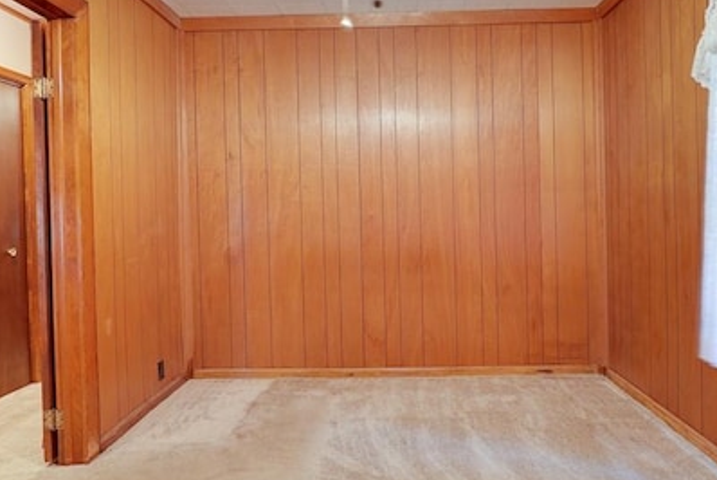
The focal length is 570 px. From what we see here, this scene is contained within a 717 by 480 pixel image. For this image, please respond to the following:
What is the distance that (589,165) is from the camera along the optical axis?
12.2 ft

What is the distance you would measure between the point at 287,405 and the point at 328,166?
5.01 feet

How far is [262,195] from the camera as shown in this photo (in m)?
3.89

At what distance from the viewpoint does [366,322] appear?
388cm

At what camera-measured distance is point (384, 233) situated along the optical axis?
12.6 ft

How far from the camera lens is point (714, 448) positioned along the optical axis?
2.41 m

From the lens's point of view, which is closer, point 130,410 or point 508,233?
point 130,410

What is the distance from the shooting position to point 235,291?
3.94 meters

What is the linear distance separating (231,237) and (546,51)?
2.45 metres

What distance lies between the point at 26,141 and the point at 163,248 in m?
1.27

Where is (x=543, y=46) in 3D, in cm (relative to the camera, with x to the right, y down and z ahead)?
(123, -129, 371)

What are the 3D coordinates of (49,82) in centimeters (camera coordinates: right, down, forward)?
(-138, -71, 263)

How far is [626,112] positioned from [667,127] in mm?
575

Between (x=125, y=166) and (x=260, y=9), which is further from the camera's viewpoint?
(x=260, y=9)

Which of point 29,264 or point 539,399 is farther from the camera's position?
point 29,264

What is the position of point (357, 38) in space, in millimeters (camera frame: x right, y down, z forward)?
(-1, -1344, 3788)

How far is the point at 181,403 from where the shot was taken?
11.3ft

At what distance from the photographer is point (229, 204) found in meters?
3.90

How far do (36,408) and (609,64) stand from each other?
4015 mm

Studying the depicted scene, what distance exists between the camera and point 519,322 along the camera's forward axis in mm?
3798

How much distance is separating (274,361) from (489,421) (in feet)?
5.12
